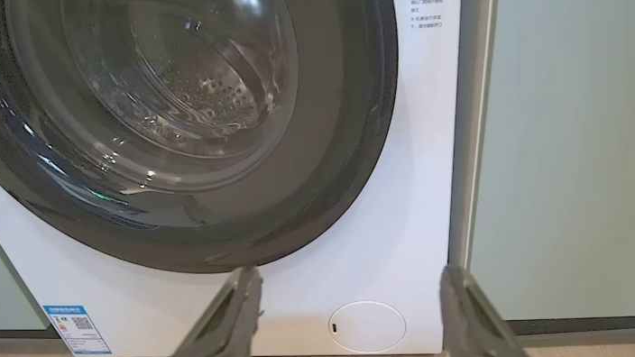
Query: How far from the camera would you say the spot at pixel (x=180, y=152) is, in meters? Answer in JSON.
Result: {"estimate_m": 0.537}
Query: Say how far the spot at pixel (x=30, y=291) is from the spot at pixel (x=257, y=208). [meters] Answer in JSON.
Result: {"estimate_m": 0.424}
Query: From the camera, how far is the spot at pixel (x=46, y=116), in meters? Answer in JSON.
Result: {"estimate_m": 0.525}
Query: How far from the spot at pixel (x=180, y=152) is the spot at pixel (x=46, y=116), in meters? Answer in JSON.
Result: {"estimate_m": 0.153}
Query: How far does the spot at pixel (x=257, y=208) lie from the point of view of this shot, in meters? Answer in JSON.
Result: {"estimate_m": 0.513}
